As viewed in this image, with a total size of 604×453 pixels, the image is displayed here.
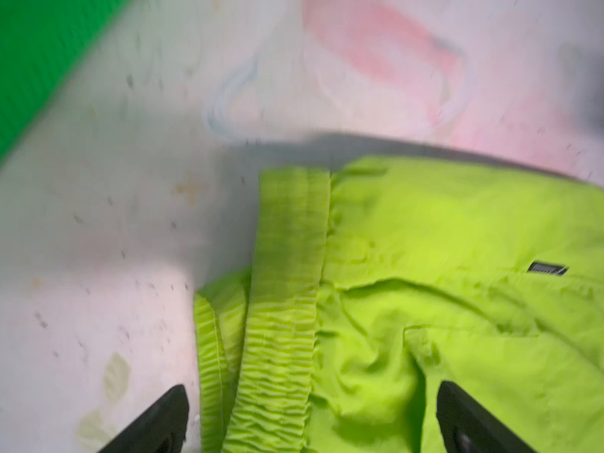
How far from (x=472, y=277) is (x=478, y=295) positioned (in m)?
0.019

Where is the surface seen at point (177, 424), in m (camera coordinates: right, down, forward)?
(-0.041, 0.061, 0.081)

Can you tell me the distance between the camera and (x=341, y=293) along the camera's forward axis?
0.652 ft

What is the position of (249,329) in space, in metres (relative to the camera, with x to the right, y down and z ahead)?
(-0.035, 0.064, 0.166)

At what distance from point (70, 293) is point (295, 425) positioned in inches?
6.79

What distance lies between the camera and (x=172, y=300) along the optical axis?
0.619ft

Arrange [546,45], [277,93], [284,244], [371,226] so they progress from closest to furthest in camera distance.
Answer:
[284,244] → [371,226] → [277,93] → [546,45]

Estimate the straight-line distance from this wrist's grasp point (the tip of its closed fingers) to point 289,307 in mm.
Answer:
79

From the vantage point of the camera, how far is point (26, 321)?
0.170 meters

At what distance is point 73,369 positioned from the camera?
0.562 ft

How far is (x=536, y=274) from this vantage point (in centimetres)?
23.6

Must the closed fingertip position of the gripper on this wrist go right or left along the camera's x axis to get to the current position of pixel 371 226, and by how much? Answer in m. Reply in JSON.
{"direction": "right", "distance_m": 0.052}

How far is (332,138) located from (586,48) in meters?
0.386

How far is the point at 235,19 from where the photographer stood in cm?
22.6

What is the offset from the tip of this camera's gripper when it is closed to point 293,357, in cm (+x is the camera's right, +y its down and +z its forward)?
(-0.8, 2.4, 7.3)

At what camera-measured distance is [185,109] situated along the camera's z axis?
0.208 m

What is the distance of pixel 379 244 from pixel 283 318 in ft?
0.300

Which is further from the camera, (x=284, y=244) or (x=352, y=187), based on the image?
(x=352, y=187)

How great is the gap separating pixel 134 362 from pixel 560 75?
0.530 metres

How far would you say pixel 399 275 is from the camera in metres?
0.204

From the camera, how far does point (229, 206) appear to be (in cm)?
20.6

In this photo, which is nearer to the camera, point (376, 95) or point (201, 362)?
point (201, 362)

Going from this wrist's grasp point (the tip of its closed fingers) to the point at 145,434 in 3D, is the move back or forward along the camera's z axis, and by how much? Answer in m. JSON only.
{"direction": "back", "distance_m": 0.022}

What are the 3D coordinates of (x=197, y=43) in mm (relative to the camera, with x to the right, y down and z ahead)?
(-83, -135, 217)

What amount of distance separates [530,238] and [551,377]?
0.134m

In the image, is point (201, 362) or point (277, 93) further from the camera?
point (277, 93)

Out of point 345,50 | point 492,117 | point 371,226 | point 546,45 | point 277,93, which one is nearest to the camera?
point 371,226
